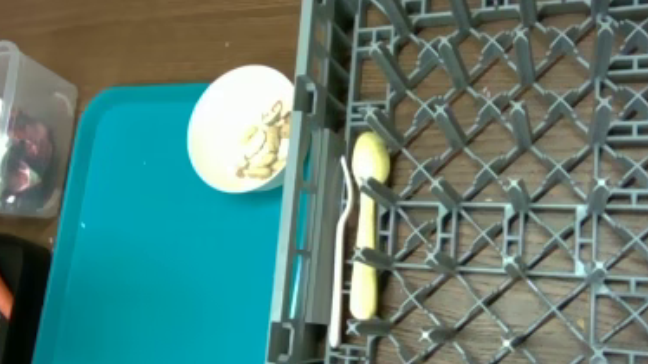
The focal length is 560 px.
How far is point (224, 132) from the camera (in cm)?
55.0
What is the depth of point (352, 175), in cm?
47.0
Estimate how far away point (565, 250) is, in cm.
42.2
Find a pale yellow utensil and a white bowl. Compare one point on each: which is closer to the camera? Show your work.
Pale yellow utensil: at (371, 165), depth ≈ 46.6 cm
White bowl: at (243, 92), depth ≈ 53.8 cm
Depths: 46.6 < 53.8
Closer to the camera: pale yellow utensil
